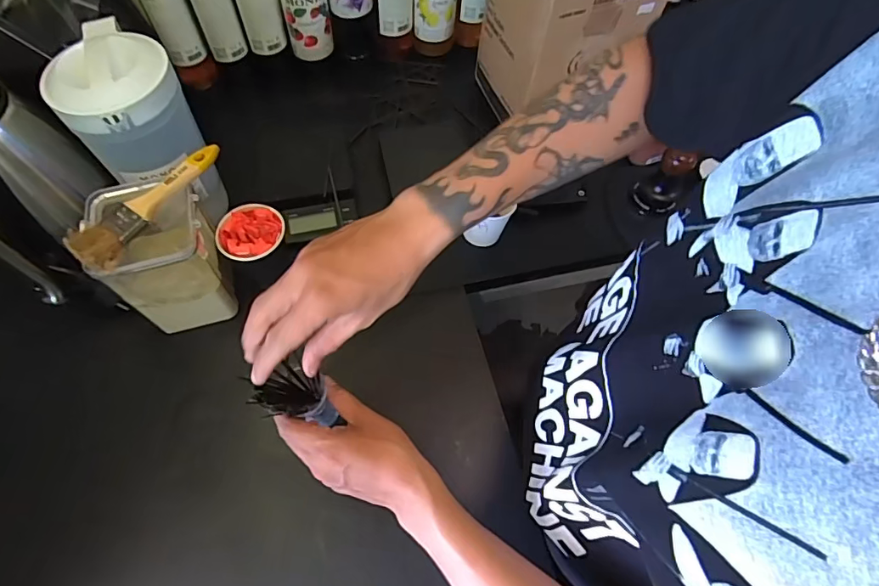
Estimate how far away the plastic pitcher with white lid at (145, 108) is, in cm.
56.4
